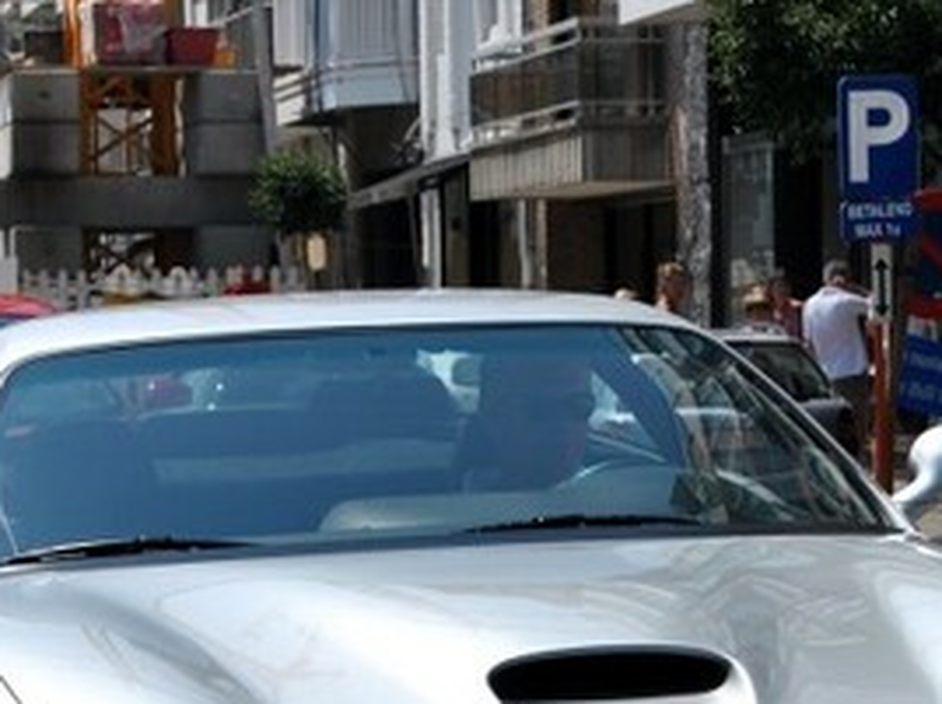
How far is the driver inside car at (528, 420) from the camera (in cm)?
763.3
